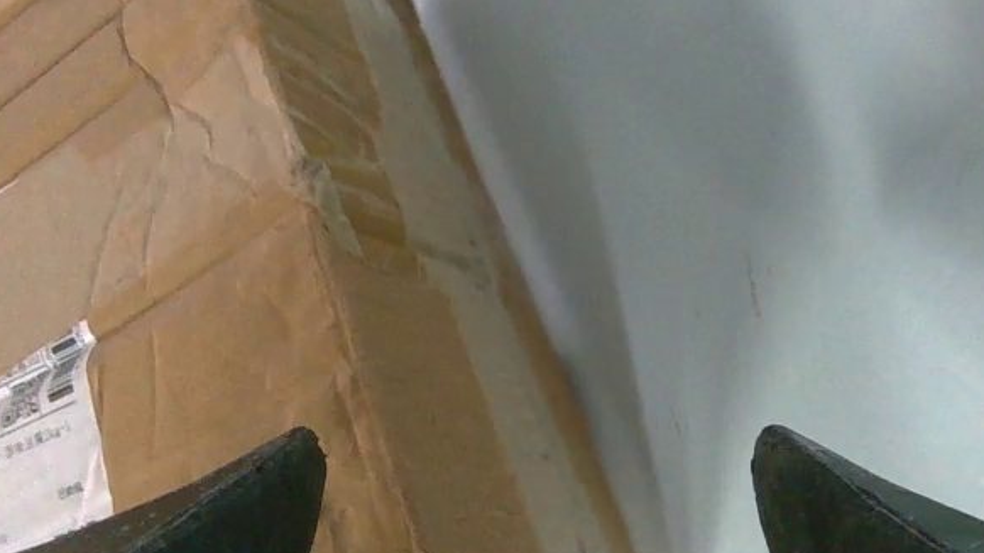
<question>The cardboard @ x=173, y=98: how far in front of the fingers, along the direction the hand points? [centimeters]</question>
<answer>8.4 centimeters in the pointing direction.</answer>
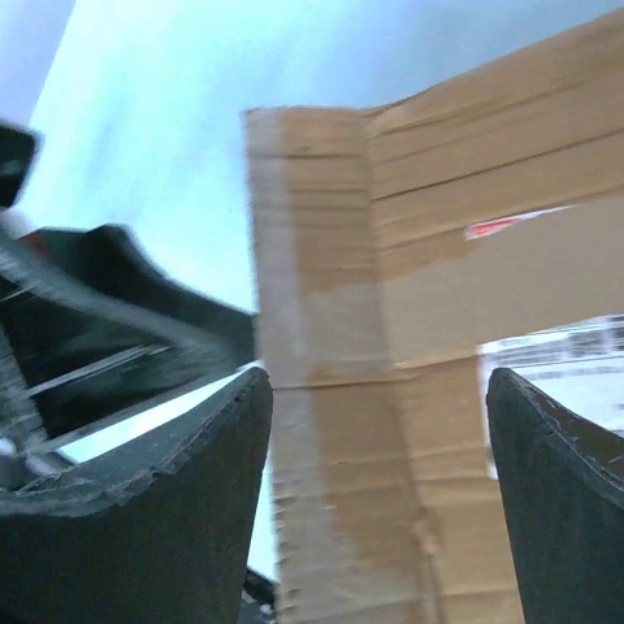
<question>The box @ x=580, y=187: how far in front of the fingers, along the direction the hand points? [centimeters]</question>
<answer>13.4 centimeters in the pointing direction.</answer>
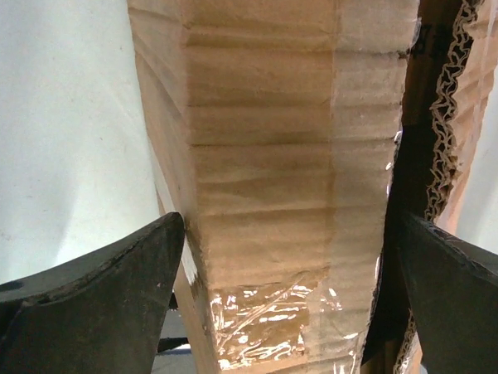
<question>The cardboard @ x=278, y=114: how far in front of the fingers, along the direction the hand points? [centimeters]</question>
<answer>0.6 centimeters in the pointing direction.</answer>
